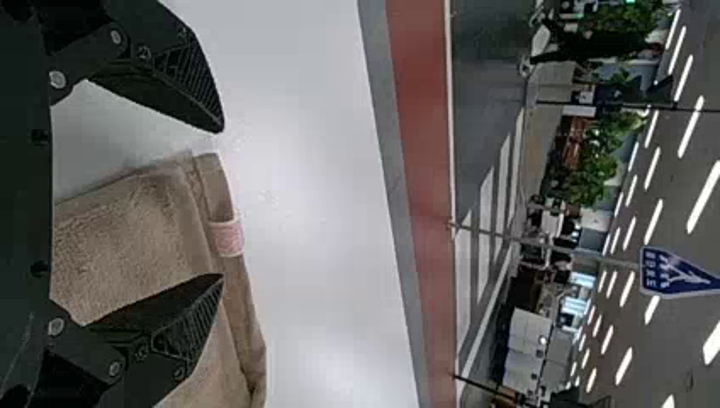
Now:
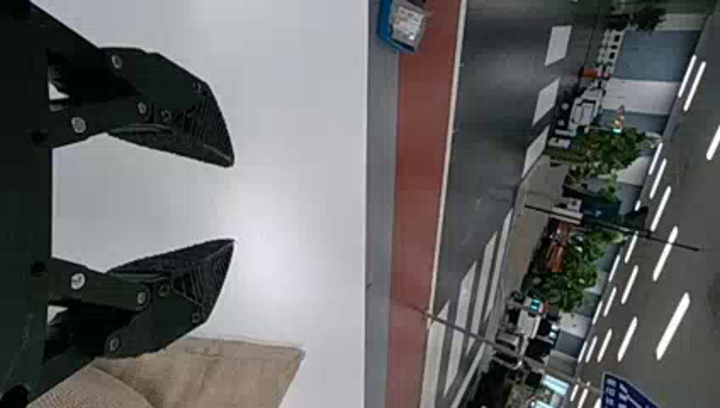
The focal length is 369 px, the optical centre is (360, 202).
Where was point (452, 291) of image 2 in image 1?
[472, 201]
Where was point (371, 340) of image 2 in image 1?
[397, 255]
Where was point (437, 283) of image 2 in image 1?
[456, 196]
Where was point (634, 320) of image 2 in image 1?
[659, 202]
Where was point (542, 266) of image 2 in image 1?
[559, 166]
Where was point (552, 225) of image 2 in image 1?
[565, 123]
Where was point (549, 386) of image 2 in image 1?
[576, 282]
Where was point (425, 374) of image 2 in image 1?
[457, 285]
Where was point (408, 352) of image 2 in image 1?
[437, 265]
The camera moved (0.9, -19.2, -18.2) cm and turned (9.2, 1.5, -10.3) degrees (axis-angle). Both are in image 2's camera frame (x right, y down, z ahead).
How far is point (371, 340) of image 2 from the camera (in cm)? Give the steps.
Match in image 1: (397, 255)
Lens distortion: small
Without the rotation = (397, 255) rotated by (-9.2, -1.5, 10.3) degrees = (373, 322)
Shift in y = 322 - 340 = -18 px
Pixels from centre = 322 - 202 = 120 px
Depth = (focal length * move down - pixels from centre * move ahead) / shift = (369 * (-19.2) - 120 * (-18.2)) / (-18) = (-7084.8 - (-2184)) / (-18) = -4900.8 / (-18) = 272.3 cm
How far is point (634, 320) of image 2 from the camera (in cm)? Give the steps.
Match in image 1: (659, 202)
Lens distortion: small
Without the rotation = (659, 202) rotated by (-9.2, -1.5, 10.3) degrees = (640, 314)
Shift in x = 640 - 634 = 6 px, too small to triangulate
Estimated depth ~ 818.4 cm
